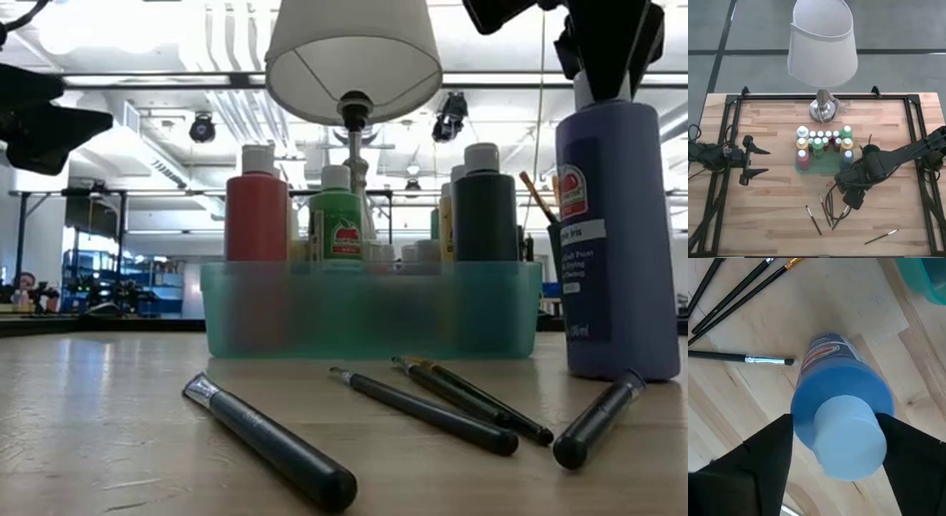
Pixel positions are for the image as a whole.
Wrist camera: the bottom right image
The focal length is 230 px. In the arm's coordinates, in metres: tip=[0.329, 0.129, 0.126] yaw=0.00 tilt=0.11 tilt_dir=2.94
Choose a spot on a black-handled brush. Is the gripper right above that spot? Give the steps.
Black-handled brush: pixel (730, 358)
Going straight down, the gripper lands at: (840, 424)
Gap right in the picture ~ -0.115 m
Gap up in the picture ~ 0.001 m
Picture right, in the arm's axes = (cos(yaw), sin(yaw)) = (cos(0.00), sin(0.00)) = (1.000, 0.000)
Picture up, in the arm's axes = (-sin(yaw), cos(yaw)) = (0.000, 1.000)
Move = gap right * picture right + gap up * picture up = -0.115 * (1.000, 0.000) + 0.001 * (0.000, 1.000) = (-0.115, 0.001) m
New position = tip + move = (0.329, 0.129) + (-0.115, 0.001) = (0.214, 0.130) m
Length of the move = sqrt((-0.115)**2 + 0.001**2) = 0.115 m
Lined up (within 0.02 m)? 0.115 >= 0.02, so no
